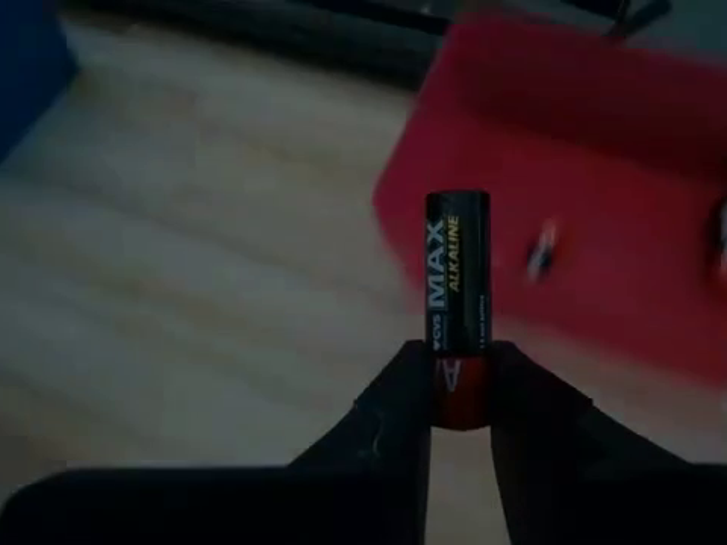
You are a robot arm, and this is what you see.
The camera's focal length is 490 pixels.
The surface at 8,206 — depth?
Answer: That's 28.5 cm.
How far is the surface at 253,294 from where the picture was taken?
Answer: About 24.4 cm.
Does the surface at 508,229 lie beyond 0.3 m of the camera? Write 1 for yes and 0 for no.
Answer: 0
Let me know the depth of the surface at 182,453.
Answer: The camera is 21.6 cm from the surface at 182,453.
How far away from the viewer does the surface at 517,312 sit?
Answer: Roughly 21.3 cm.
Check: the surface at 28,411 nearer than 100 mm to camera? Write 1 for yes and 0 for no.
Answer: 0
